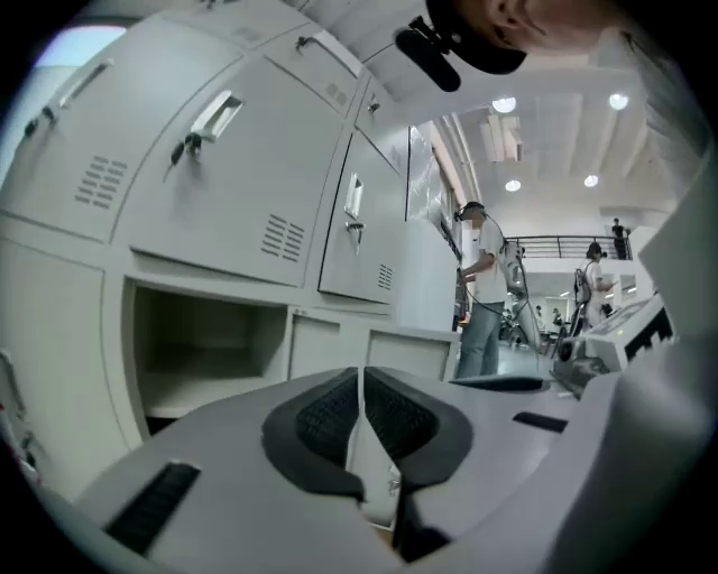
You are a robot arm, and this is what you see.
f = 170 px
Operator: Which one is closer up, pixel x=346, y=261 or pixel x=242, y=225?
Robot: Looks like pixel x=242, y=225.
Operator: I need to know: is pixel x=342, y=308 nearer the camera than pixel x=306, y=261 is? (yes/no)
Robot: No.
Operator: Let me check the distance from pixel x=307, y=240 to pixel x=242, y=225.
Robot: They're about 11.0 centimetres apart.
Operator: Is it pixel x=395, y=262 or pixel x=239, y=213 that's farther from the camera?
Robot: Pixel x=395, y=262.
